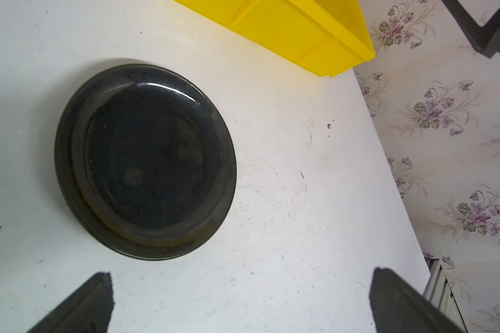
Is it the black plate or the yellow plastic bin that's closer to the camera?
The black plate
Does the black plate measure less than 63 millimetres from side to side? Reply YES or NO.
NO
